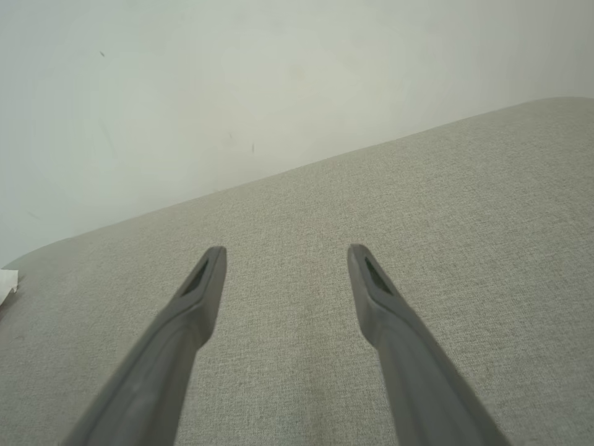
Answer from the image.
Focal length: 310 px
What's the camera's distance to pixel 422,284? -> Maybe 0.214 metres.
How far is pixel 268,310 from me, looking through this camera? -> About 0.239 metres.
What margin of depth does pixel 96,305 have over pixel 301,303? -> by 0.082 metres
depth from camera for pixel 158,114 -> It's roughly 0.605 metres from the lens.
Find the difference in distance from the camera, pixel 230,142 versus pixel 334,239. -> 0.350 metres more distance.
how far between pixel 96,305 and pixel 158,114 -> approx 0.420 metres
